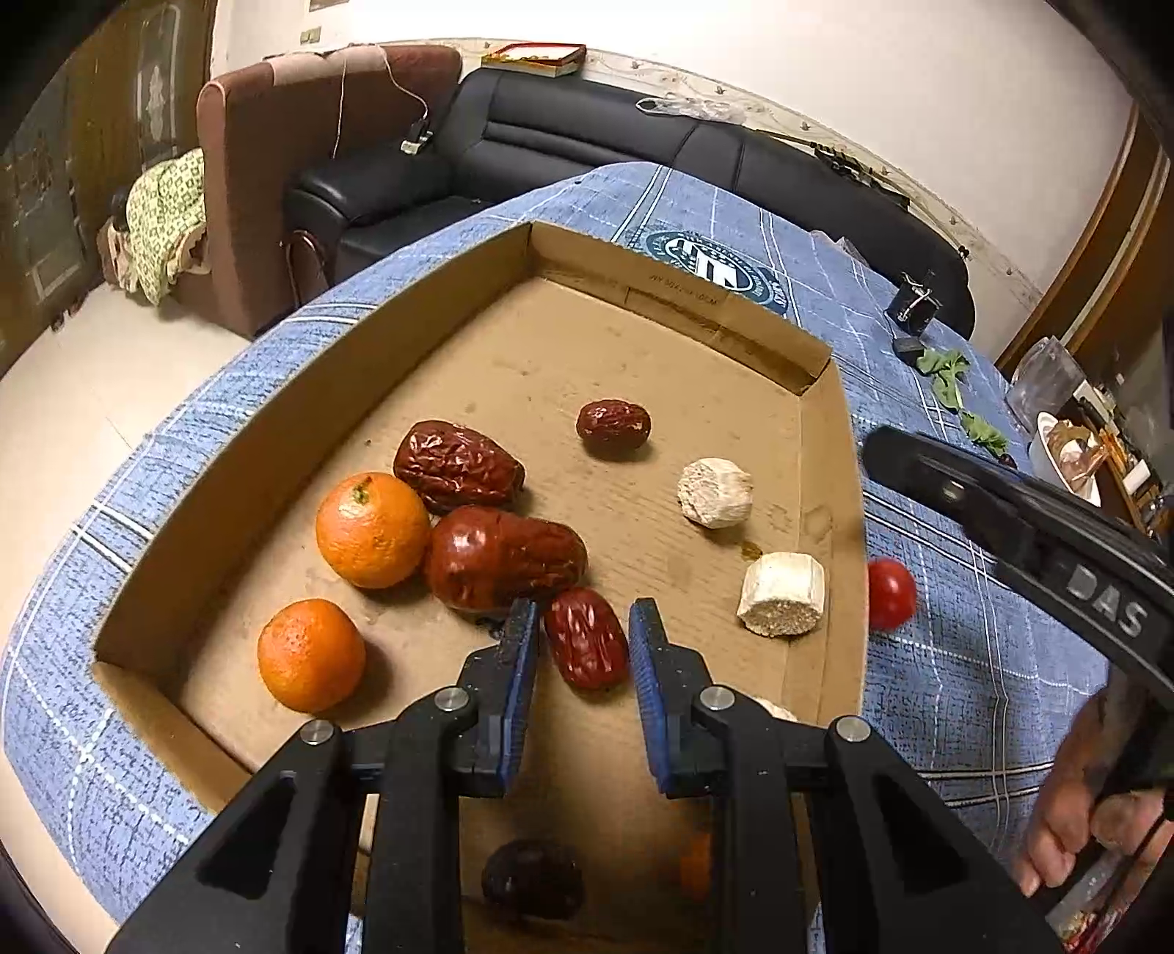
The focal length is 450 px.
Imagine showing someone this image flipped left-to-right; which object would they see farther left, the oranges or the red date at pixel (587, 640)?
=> the red date
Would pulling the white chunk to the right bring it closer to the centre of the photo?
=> no
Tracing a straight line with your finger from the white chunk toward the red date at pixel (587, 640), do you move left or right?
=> left
